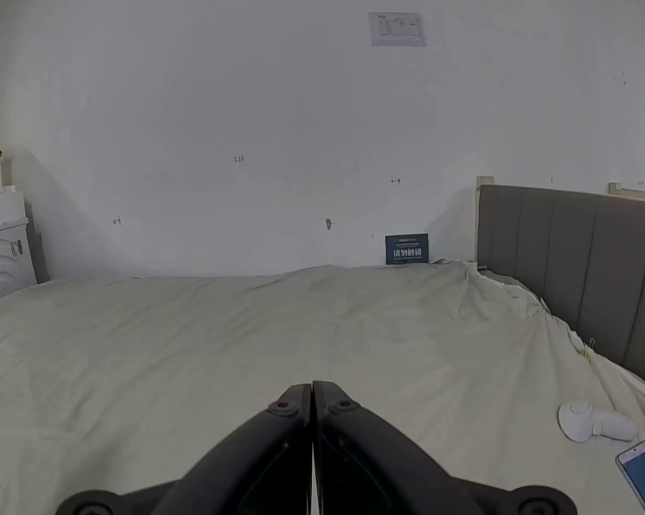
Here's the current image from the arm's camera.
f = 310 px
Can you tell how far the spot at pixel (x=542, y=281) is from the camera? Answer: 66.6 cm
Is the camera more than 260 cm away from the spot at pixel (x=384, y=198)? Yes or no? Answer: no
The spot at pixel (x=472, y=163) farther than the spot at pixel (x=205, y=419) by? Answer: 71.5 cm
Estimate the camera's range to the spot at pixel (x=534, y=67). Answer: 102.1 cm
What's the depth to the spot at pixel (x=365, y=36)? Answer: 104.1 cm
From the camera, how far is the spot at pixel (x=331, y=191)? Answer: 119.7 cm
